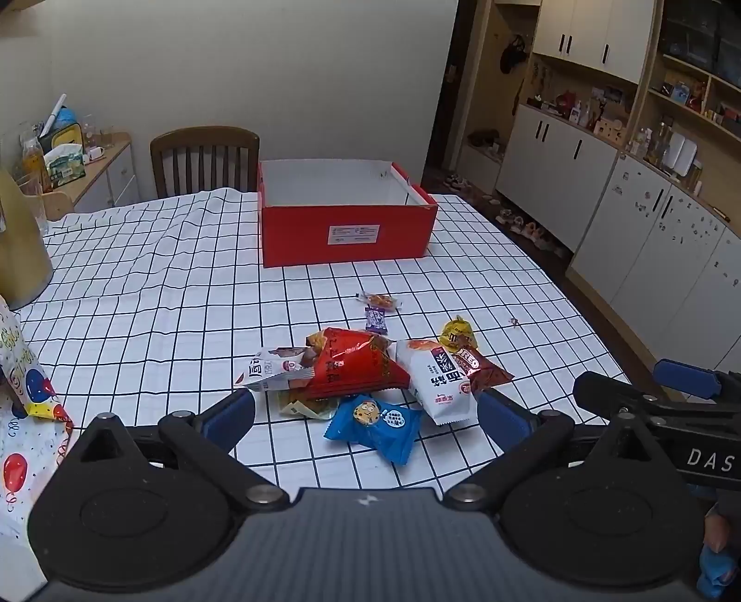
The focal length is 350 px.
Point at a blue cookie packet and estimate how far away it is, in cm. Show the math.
Position in the image: (375, 424)
Edges: (336, 409), (415, 441)
Span in pixels = √((415 − 336)² + (441 − 409)²) = 85 px
Actual span ≈ 8.2 cm
Distance = focal length × actual span ÷ span in pixels = 350 × 8.2 ÷ 85 = 33.8 cm
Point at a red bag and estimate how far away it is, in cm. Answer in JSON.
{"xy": [357, 366], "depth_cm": 33.4}
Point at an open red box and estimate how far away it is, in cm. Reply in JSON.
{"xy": [348, 232], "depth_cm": 52.0}
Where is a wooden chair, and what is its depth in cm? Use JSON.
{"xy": [204, 160], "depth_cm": 115.3}
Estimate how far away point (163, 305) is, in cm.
42.8
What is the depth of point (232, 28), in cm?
84.8
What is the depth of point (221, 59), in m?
0.918
